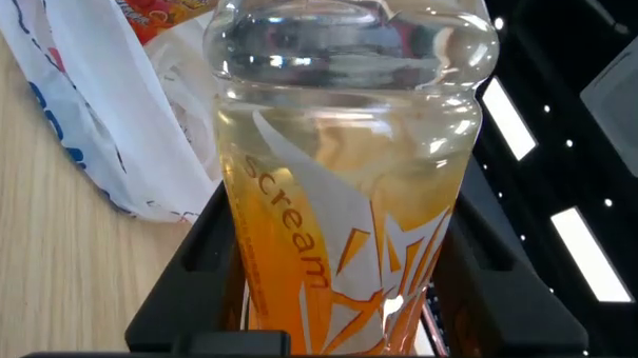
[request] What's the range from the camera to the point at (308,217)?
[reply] 0.076 m
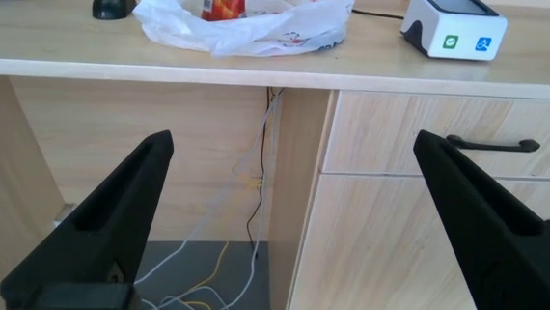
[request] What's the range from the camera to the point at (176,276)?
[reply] 1.153 m
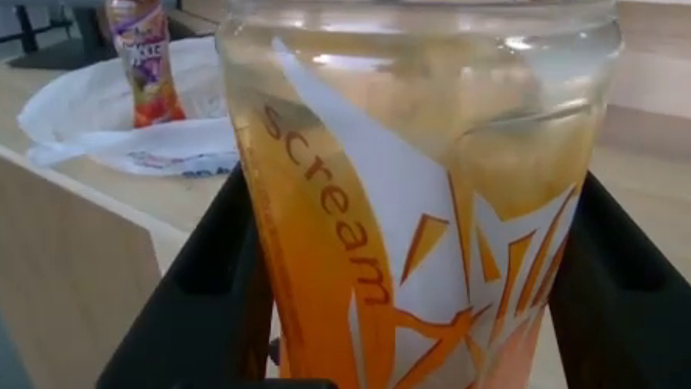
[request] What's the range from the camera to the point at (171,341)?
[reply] 0.074 m
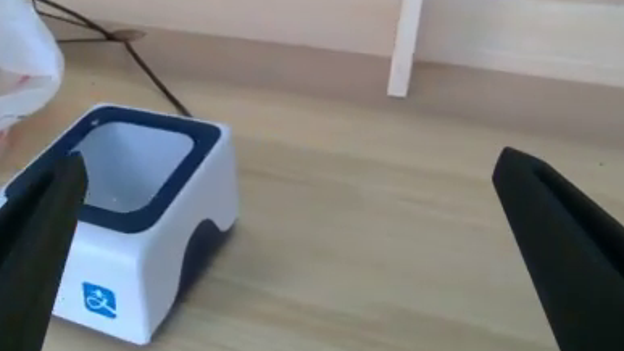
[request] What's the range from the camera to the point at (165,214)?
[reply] 0.238 m
